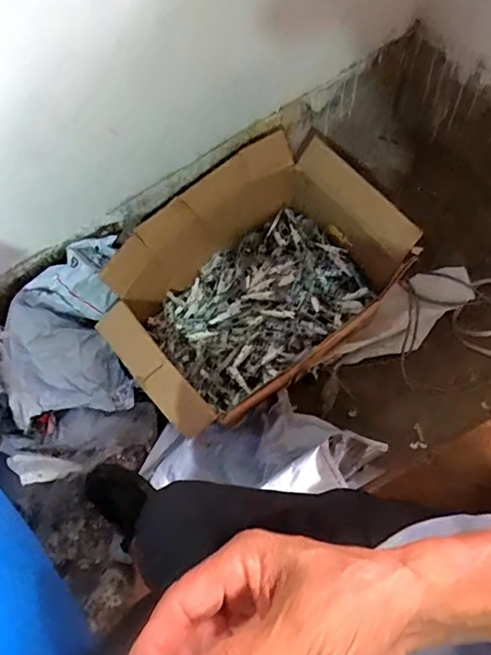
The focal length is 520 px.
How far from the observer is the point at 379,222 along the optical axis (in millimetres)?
894

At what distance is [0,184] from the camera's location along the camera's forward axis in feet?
2.56

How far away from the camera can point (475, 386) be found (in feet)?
3.50

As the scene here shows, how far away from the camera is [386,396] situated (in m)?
1.10

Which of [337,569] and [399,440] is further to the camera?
[399,440]

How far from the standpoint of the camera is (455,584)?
0.880 feet

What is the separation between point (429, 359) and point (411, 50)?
62.4cm

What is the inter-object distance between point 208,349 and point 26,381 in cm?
33.1

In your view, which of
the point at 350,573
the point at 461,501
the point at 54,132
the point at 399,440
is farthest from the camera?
the point at 399,440

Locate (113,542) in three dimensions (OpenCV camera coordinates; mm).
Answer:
(-243, 396, 954)

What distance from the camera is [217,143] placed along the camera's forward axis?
967 millimetres

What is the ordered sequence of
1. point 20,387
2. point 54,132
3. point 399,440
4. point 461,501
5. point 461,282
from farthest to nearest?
1. point 399,440
2. point 461,282
3. point 20,387
4. point 54,132
5. point 461,501

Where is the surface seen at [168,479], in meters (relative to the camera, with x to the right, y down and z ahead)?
(-0.146, 0.286, 0.976)

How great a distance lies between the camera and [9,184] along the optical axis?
0.79 m

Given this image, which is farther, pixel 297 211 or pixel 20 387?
pixel 297 211

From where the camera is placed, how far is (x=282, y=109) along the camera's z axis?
1.00 m

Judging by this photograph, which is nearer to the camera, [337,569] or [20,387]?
[337,569]

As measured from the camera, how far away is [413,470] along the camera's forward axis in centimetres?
56.3

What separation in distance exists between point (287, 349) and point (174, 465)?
307 mm

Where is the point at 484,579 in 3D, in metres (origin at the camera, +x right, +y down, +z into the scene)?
(0.126, 0.132, 0.273)

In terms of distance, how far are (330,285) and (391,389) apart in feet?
0.86

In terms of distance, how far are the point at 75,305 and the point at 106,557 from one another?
18.01 inches

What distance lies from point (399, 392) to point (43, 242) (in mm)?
753
